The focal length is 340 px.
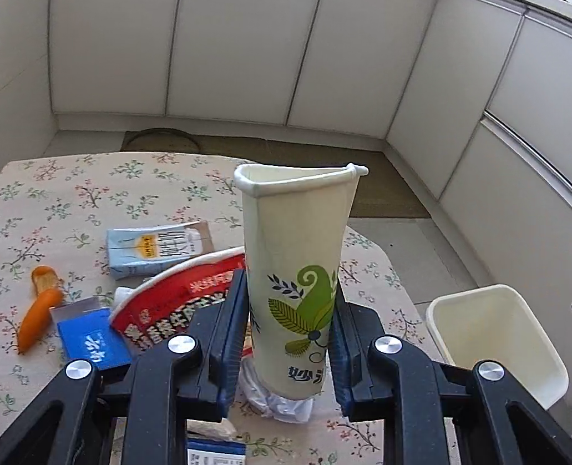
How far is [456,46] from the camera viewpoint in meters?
0.834

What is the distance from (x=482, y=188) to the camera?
0.808 metres

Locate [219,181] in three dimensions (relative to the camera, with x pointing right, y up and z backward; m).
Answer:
(-0.102, 0.077, -0.511)

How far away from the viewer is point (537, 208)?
639mm

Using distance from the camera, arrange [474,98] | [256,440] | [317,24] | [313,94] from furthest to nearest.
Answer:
[313,94] > [317,24] > [474,98] > [256,440]

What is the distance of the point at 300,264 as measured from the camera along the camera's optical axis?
0.092 meters

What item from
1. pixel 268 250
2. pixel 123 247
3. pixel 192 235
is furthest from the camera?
pixel 192 235

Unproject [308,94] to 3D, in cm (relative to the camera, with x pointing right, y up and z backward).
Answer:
(7.3, 44.8, -105.3)

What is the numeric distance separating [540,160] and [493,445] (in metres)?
0.819

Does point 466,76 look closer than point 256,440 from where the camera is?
No

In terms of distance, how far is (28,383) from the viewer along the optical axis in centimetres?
23.1

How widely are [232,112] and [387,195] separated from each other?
0.581m

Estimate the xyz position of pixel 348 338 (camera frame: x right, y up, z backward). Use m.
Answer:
(0.016, -0.028, -0.087)

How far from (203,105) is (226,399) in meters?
1.058

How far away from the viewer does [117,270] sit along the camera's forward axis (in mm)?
333

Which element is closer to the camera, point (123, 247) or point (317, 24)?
point (123, 247)

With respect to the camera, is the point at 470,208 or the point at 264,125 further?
the point at 264,125

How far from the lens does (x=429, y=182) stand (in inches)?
40.23

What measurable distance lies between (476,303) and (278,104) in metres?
0.854

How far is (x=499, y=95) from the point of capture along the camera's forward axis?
2.354 ft

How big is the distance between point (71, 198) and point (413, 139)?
1038mm

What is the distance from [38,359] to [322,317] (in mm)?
312

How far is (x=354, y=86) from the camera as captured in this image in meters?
1.063
